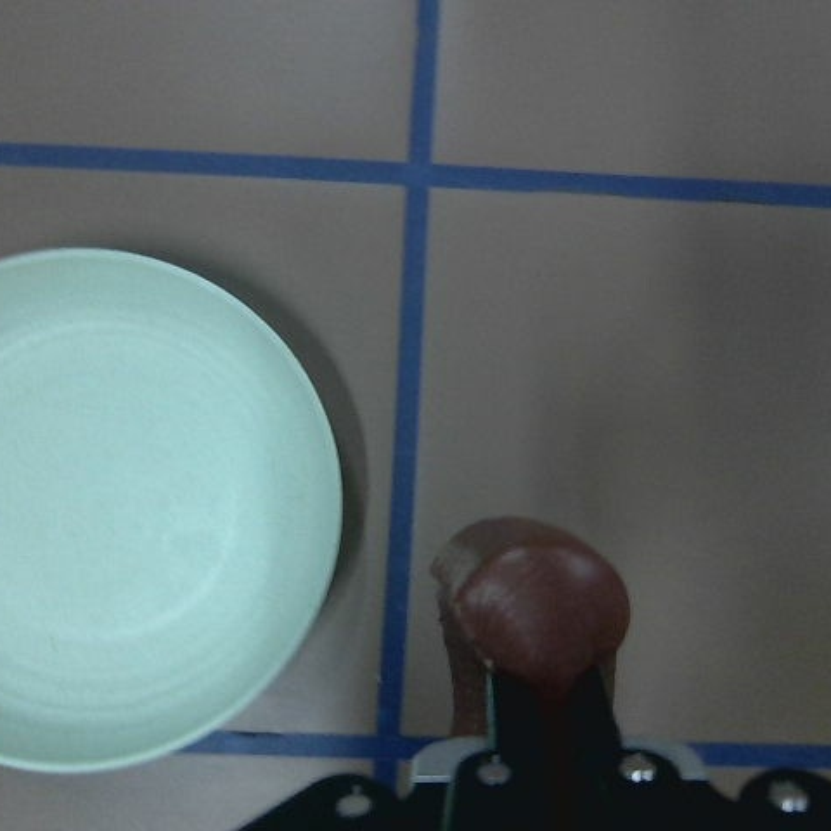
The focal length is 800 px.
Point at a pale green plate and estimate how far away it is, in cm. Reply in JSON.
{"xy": [130, 468], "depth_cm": 32.7}
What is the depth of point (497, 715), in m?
0.13
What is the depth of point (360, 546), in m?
0.33
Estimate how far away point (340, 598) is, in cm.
33.1
